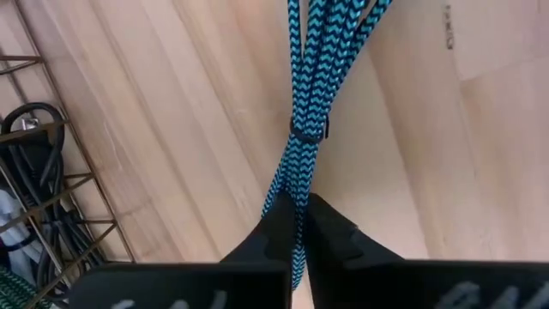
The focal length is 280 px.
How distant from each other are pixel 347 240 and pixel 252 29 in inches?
2.88

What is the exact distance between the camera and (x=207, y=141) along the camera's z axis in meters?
0.115

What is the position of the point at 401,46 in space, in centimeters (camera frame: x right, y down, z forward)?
(4.0, -3.3, 8.4)

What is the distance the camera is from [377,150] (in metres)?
0.098

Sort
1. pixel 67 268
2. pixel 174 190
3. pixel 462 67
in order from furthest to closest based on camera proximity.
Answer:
pixel 67 268
pixel 174 190
pixel 462 67

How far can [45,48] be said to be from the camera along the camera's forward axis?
12.1 cm

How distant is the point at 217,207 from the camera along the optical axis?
12.6cm

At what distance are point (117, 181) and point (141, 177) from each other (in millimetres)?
16

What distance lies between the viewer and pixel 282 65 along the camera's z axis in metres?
0.096

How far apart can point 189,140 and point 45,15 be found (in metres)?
0.078

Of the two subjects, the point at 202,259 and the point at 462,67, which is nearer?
the point at 462,67

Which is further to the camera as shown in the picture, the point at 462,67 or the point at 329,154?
the point at 329,154

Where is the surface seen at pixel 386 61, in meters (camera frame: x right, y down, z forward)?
(0.036, -0.030, 0.087)

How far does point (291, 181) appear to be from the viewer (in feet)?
0.329

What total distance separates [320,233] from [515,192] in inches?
2.70

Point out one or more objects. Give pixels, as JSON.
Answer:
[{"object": "teal braided USB-C cable", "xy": [306, 102]}]

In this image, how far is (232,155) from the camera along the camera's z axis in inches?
4.51

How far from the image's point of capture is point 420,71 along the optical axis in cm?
8.6
